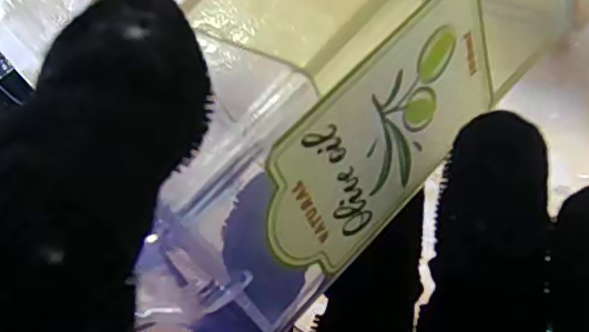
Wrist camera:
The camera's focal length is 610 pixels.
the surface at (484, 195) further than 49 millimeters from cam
yes
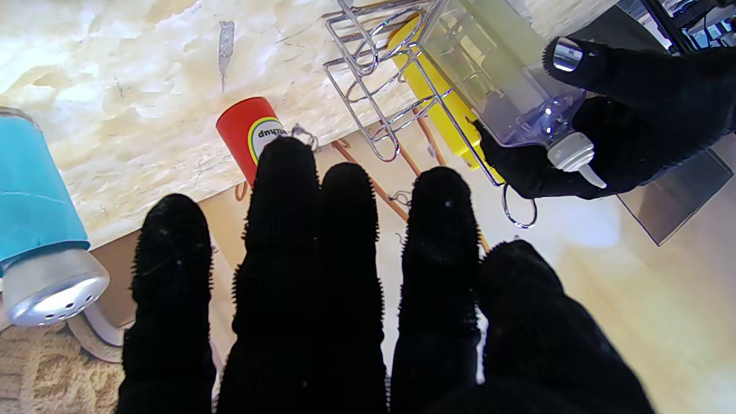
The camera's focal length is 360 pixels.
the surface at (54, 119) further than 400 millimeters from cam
no
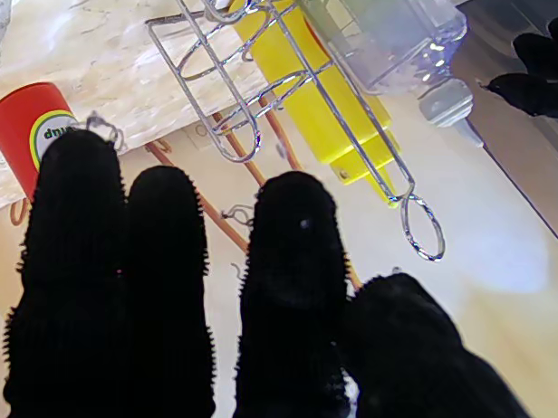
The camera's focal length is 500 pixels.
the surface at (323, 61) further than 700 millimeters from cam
no
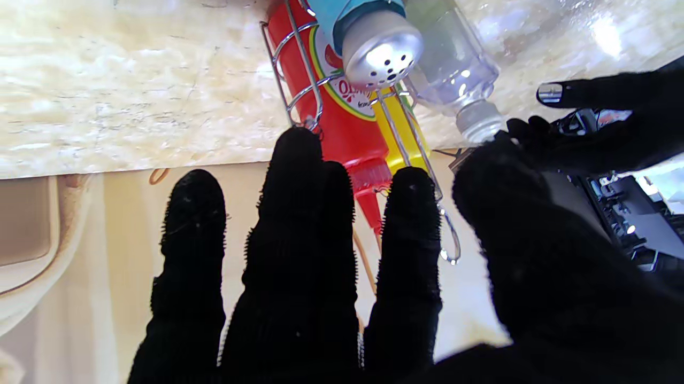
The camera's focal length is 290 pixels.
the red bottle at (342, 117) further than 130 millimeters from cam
yes
